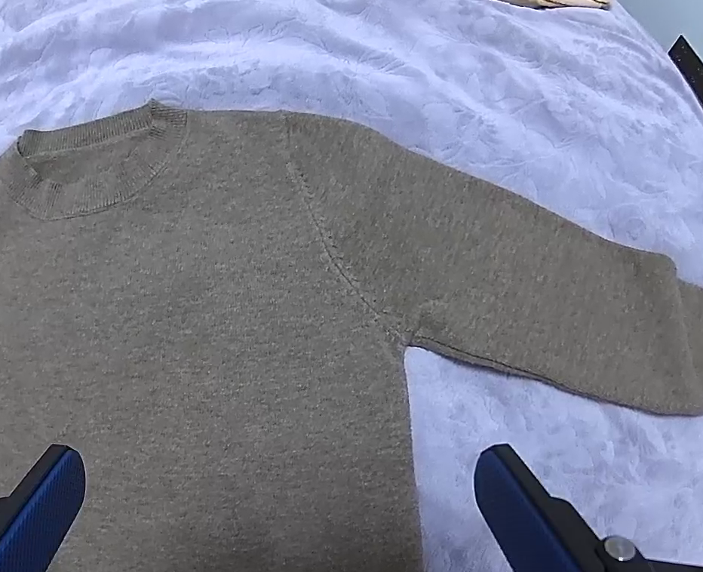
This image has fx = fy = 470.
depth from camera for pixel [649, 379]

~0.304 metres

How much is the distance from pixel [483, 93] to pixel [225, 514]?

~0.386 metres

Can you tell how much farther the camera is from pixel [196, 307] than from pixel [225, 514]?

~0.052 metres

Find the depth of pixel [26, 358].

~0.272 metres

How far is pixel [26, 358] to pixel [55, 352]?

~0.026 metres

